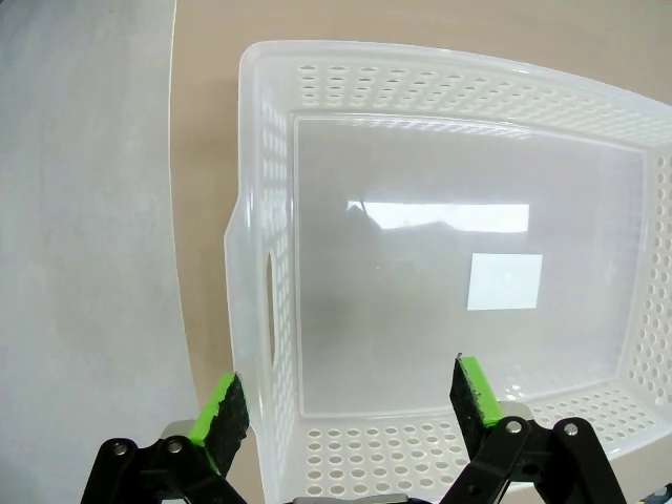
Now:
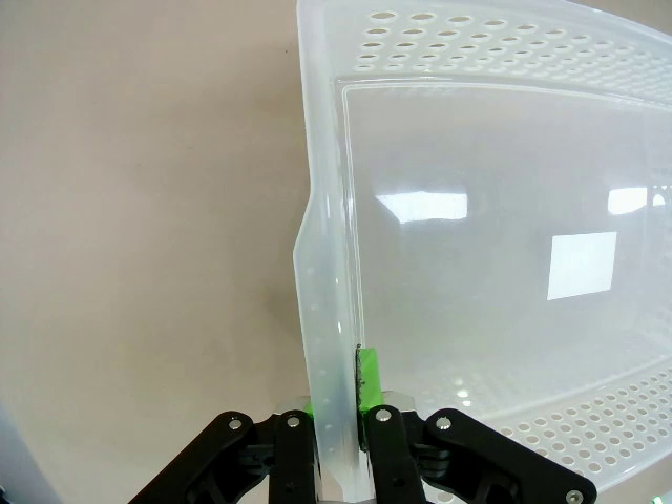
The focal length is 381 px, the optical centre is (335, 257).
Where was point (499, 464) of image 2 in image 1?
on the gripper
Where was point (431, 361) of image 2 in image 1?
out of view
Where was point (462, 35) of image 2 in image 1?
moved
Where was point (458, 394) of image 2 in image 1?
out of view
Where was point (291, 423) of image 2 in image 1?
on the gripper
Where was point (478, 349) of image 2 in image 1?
out of view
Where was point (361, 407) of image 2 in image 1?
on the gripper
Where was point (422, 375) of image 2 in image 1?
out of view
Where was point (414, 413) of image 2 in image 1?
on the gripper
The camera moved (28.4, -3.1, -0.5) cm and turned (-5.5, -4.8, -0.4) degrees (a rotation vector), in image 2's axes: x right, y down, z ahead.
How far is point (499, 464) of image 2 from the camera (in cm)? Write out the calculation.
In image 1: it moves with the camera, so can't triangulate
Estimated depth ≈ 7.7 cm
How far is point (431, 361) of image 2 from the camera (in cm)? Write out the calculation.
In image 1: out of view, so can't triangulate
Estimated depth ≈ 20.4 cm
